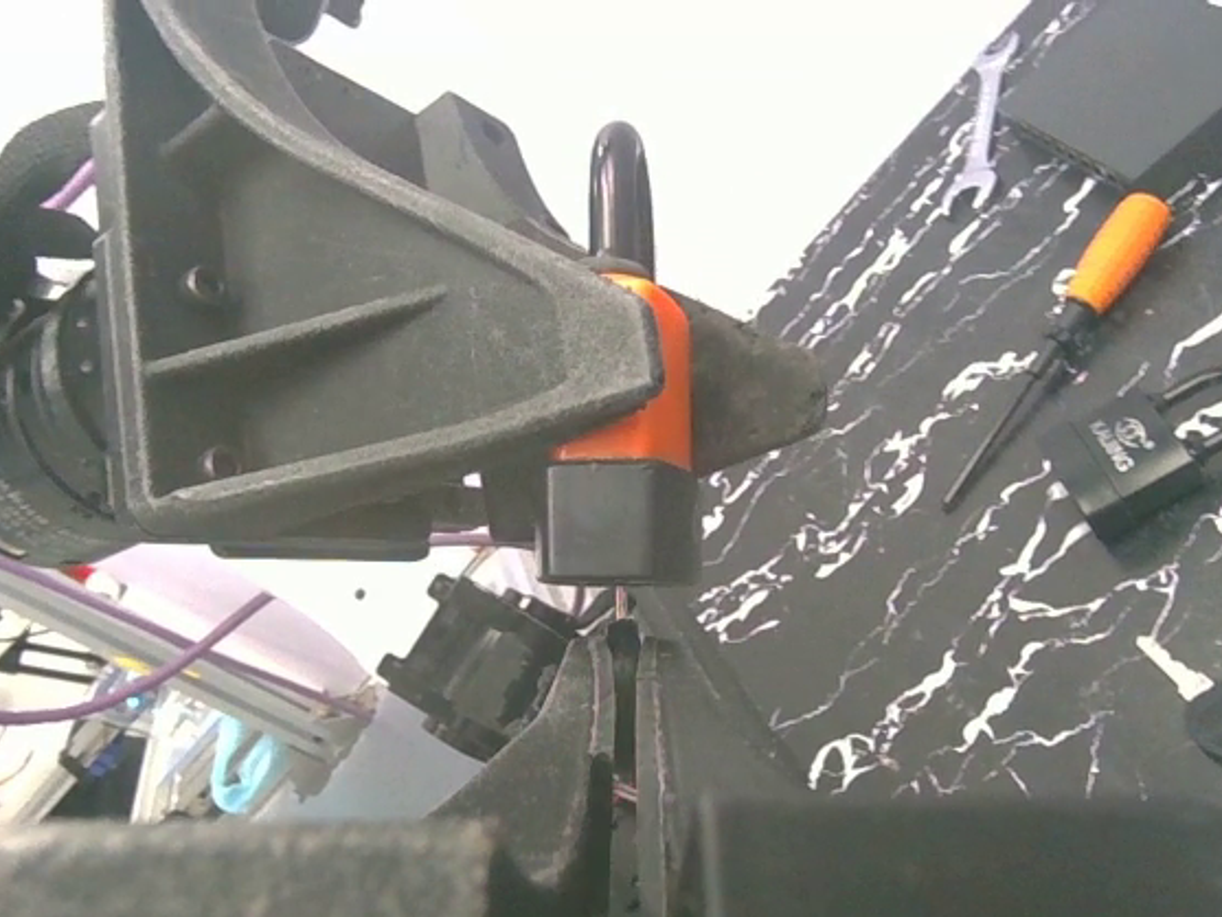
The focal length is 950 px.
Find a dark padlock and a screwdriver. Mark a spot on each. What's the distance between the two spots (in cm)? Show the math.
Dark padlock: at (1126, 466), depth ≈ 39.1 cm
Screwdriver: at (1113, 262), depth ≈ 46.3 cm
Offset across the image ≈ 11.0 cm
Depth offset = 46.3 - 39.1 = 7.2 cm
Straight-line distance = √(offset across the image² + depth offset²) = √(11.0² + 7.2²) = 13.1 cm
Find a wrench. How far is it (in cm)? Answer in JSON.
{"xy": [977, 176], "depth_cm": 60.8}
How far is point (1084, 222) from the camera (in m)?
0.520
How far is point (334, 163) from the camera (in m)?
0.136
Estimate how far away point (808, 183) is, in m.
0.756
